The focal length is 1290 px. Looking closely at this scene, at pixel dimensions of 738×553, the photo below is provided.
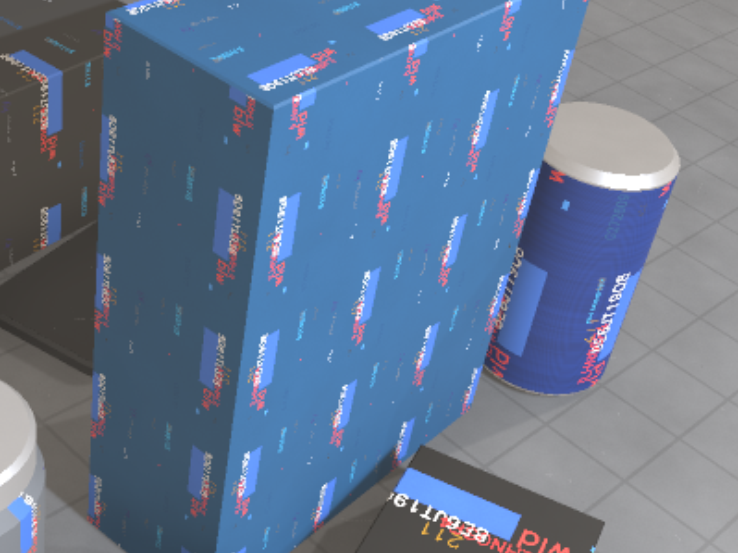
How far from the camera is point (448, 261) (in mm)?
477

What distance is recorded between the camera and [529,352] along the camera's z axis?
0.577 metres

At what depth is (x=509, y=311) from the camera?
1.884ft

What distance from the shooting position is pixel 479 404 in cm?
58.3

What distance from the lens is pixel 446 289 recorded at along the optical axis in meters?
0.488

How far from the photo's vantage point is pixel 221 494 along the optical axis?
42.5 cm

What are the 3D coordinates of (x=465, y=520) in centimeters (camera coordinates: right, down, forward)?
(3.7, 9.3, 48.4)

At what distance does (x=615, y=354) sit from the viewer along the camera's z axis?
2.064 ft

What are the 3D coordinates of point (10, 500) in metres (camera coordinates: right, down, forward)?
(-0.106, 0.066, 0.379)

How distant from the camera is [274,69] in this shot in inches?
13.93

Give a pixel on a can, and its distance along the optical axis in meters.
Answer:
[581, 248], 0.541 meters
